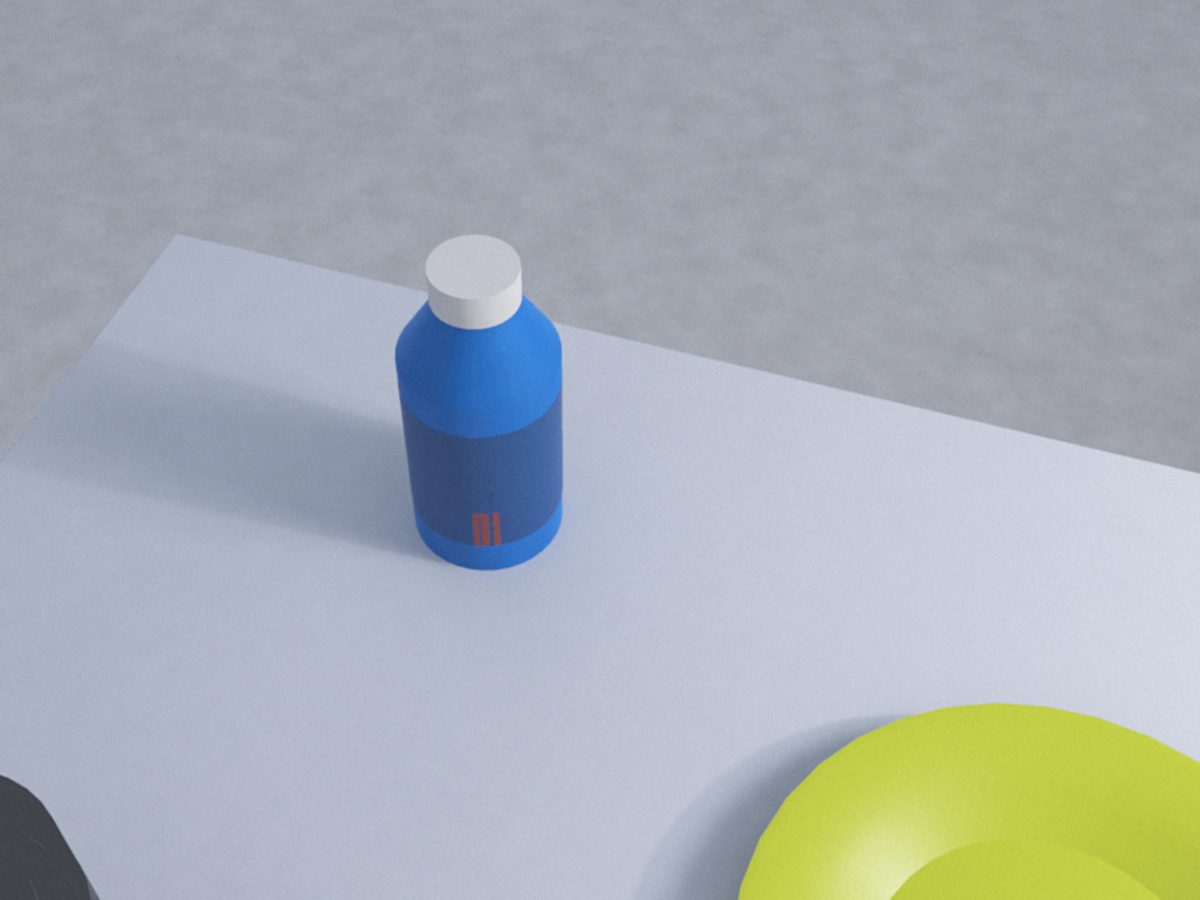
Prompt: What's nearer the camera in this picture, the point at [386, 396] or the point at [1010, 774]?
(A) the point at [386, 396] (B) the point at [1010, 774]
Response: (B) the point at [1010, 774]

Prompt: how far is it the bottle at [482, 409] to the point at [315, 183]
(A) 177.2 centimeters (B) 84.3 centimeters
Response: (A) 177.2 centimeters

Prompt: Is the point at [315, 183] nearer the camera than the point at [124, 557] is?
(A) Yes (B) No
Response: (B) No

Prompt: am i right that the point at [1059, 58] is further from camera than the bottle at [482, 409]
(A) Yes (B) No
Response: (A) Yes

